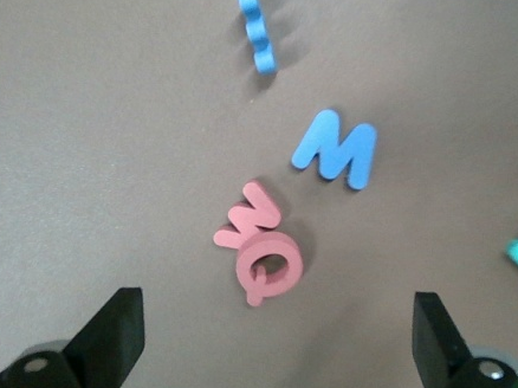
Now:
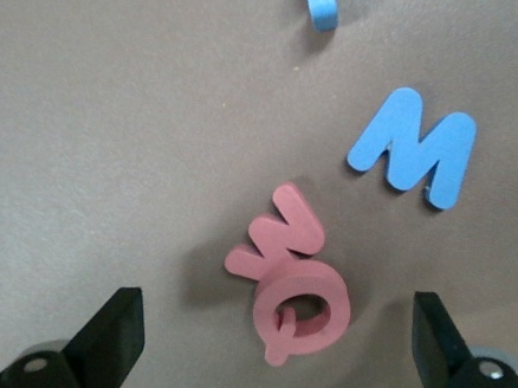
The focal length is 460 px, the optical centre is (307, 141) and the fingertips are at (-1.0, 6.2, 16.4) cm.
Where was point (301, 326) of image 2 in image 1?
[269, 276]
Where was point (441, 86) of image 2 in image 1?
[351, 107]
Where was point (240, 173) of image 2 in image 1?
[219, 176]
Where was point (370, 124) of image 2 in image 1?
[305, 136]
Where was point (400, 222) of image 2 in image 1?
[331, 201]
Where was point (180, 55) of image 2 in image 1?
[169, 97]
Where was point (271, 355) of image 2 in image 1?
[251, 299]
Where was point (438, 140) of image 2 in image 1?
[351, 143]
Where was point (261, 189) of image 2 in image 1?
[235, 186]
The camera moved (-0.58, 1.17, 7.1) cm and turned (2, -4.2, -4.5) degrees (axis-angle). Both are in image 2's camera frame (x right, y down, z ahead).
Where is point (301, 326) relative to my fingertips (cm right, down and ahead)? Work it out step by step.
Same point in image 1: (269, 276)
Lens distortion: small
Without the rotation = (269, 276) rotated by (-2, 4.2, 4.5) degrees = (291, 291)
Disparity in y = 291 - 326 = -35 px
Pixels from centre = 291 - 141 = 150 px
Depth = (focal length · move down - pixels from centre · move ahead) / disparity = (460 · 1.17 - 150 · 7.1) / (-35) = (538.2 - 1065) / (-35) = -526.8 / (-35) = 15.1 cm
Right of the camera = (x - centre x) · depth / focal length = (301 - 307) · 15.1 / 460 = -0.2 cm
Down from the camera = (y - centre y) · depth / focal length = (326 - 141) · 15.1 / 460 = 6.1 cm
Offset = (right, down, depth) - fingertips = (-0.2, 6.1, 15.1) - (-1.0, 6.2, 16.4) = (0.8, -0.1, -1.3) cm
Is that point where the fingertips would close? yes
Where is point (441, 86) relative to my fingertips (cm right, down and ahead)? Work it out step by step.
Same point in image 1: (351, 107)
Lens distortion: small
Without the rotation = (351, 107) rotated by (-2, 4.2, 4.5) degrees = (387, 128)
Disparity in x = 387 - 441 = -54 px
Pixels from centre = 387 - 307 = 80 px
Depth = (focal length · move right - pixels from centre · move ahead) / disparity = (460 · (-0.58) - 80 · 7.1) / (-54) = (-266.8 - 568) / (-54) = -834.8 / (-54) = 15.5 cm
Right of the camera = (x - centre x) · depth / focal length = (441 - 307) · 15.5 / 460 = 4.5 cm
Down from the camera = (y - centre y) · depth / focal length = (86 - 141) · 15.5 / 460 = -1.9 cm
Offset = (right, down, depth) - fingertips = (4.5, -1.9, 15.5) - (-1.0, 6.2, 16.4) = (5.5, -8.1, -0.9) cm
Is that point where the fingertips would close? no
